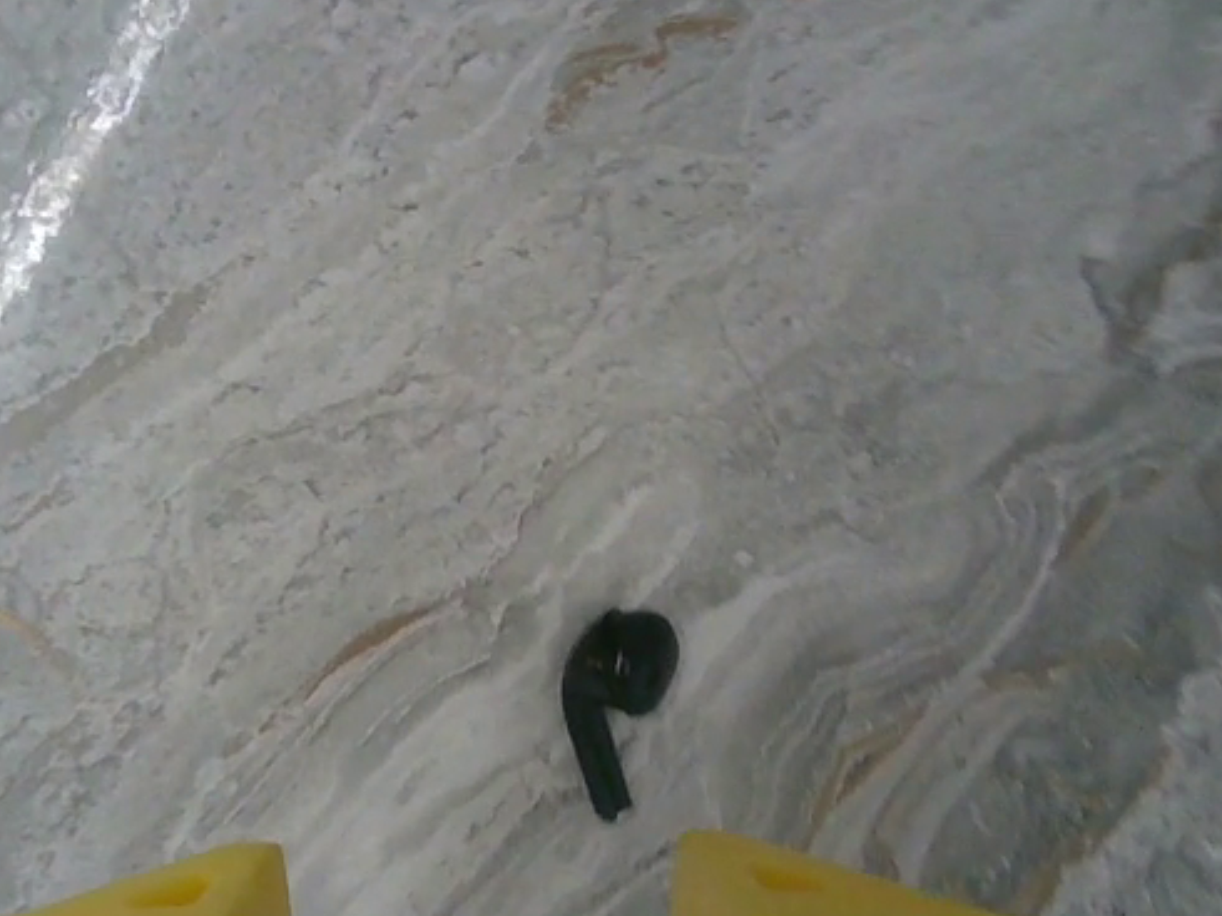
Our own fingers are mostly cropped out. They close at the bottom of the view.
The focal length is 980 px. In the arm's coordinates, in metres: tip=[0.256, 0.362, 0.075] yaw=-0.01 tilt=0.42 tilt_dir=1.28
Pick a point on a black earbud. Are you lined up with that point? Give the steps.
Black earbud: pixel (625, 658)
Going straight down, the gripper lands at: (434, 729)
Offset right in the picture ≈ 0.027 m
Offset up in the picture ≈ 0.012 m
Picture right, in the arm's axes = (cos(yaw), sin(yaw)) = (cos(-0.01), sin(-0.01)) = (1.000, -0.010)
Picture up, in the arm's axes = (-sin(yaw), cos(yaw)) = (0.010, 1.000)
Move = offset right × picture right + offset up × picture up = 0.027 × (1.000, -0.010) + 0.012 × (0.010, 1.000) = (0.027, 0.012) m
New position = tip + move = (0.256, 0.362) + (0.027, 0.012) = (0.283, 0.374) m
Length of the move = √(0.027² + 0.012²) = 0.030 m
Lined up (within 0.02 m)? 0.030 ≥ 0.02, so no
